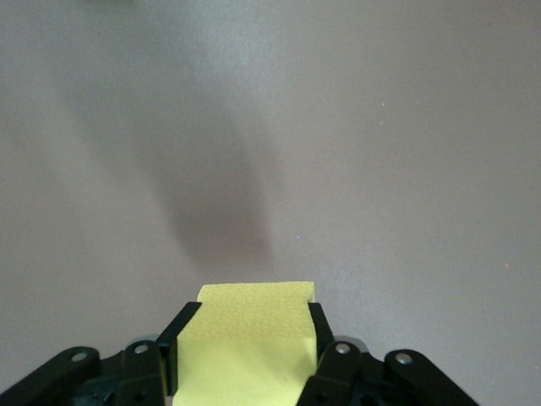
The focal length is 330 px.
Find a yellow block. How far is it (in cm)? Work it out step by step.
Position in the image: (247, 346)
Opposite edges: (178, 343), (315, 343)
Span in pixels = 315 - 178 = 137 px
Real span ≈ 5.4 cm
Distance from the camera = focal length · real span / span in pixels = 330 · 5.4 / 137 = 13.0 cm
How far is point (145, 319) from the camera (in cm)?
28.1
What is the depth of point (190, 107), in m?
0.262
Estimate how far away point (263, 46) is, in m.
0.258
